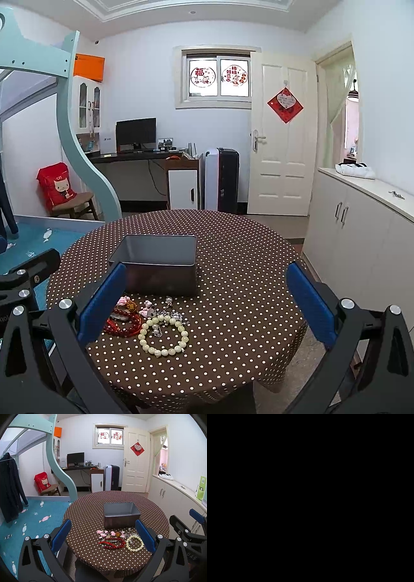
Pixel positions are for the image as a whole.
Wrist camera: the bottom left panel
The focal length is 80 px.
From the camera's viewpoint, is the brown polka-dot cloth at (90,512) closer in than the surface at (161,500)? Yes
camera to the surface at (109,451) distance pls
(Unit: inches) 77.3
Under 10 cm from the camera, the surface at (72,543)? No
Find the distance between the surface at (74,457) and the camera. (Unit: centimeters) 192.3
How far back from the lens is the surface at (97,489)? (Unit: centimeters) 183.0
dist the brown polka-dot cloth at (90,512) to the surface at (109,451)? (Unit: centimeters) 209.2
